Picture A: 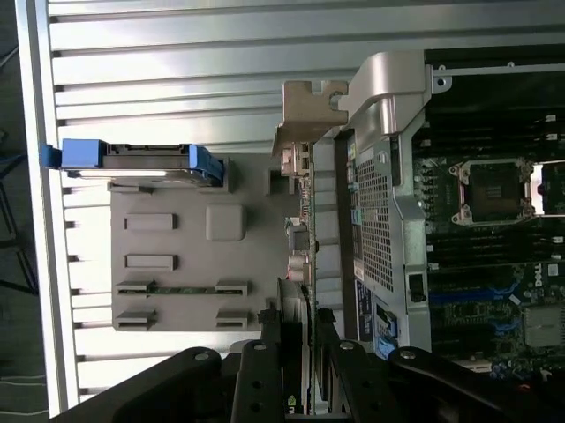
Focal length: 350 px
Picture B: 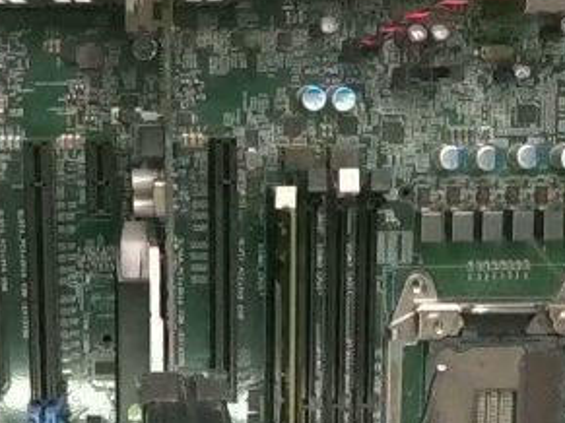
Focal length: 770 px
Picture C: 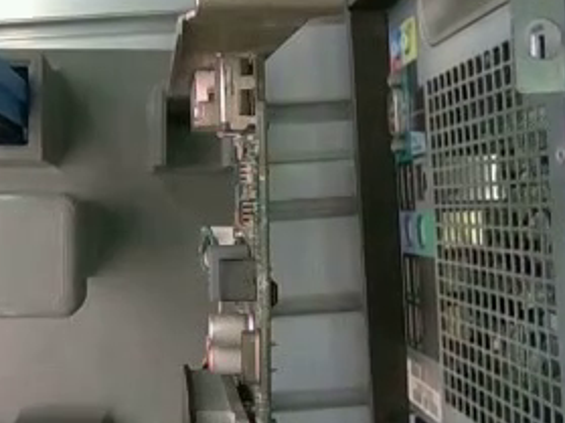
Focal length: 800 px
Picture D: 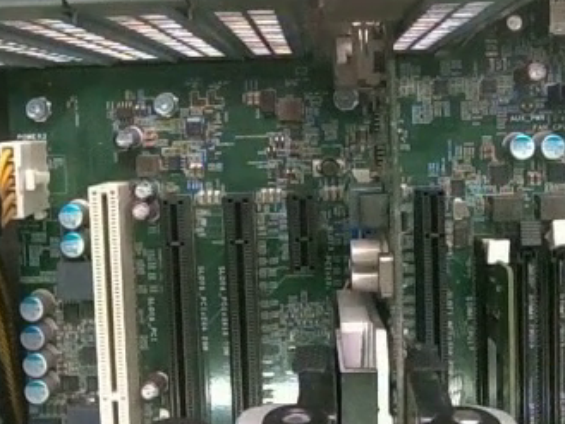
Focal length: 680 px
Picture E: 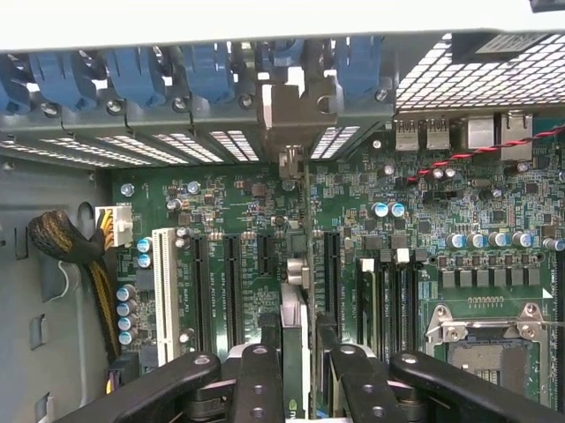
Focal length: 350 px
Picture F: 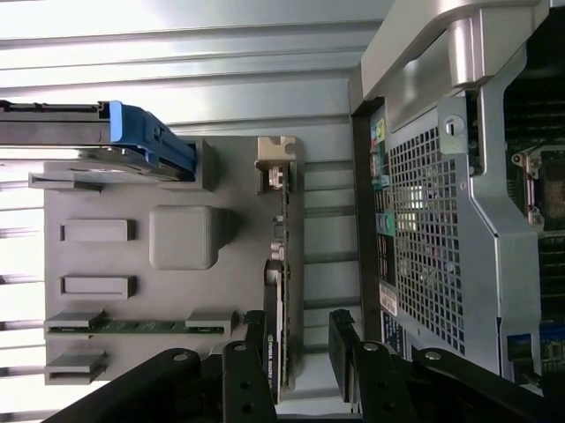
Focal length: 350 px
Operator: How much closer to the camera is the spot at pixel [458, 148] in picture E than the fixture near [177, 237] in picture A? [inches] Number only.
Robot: 8.1
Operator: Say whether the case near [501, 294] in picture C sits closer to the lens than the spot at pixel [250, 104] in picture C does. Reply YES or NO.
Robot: NO
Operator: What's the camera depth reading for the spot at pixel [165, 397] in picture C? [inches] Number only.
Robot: 12.6
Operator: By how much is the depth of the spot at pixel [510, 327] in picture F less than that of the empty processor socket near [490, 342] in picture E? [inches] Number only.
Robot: 3.1
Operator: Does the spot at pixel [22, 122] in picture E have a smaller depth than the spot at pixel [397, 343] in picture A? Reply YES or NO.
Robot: YES
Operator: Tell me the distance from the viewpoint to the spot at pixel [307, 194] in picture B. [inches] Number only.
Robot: 9.8
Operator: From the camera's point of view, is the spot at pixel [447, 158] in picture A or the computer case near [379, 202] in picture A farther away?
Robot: spot at pixel [447, 158] in picture A
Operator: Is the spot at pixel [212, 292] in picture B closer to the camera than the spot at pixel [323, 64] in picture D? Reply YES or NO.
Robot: NO
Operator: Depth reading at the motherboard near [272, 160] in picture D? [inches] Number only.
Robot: 8.7
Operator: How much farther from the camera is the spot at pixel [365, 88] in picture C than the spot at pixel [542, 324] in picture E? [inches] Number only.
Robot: 4.1
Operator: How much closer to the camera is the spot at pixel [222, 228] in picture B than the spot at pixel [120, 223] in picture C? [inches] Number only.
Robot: 2.4
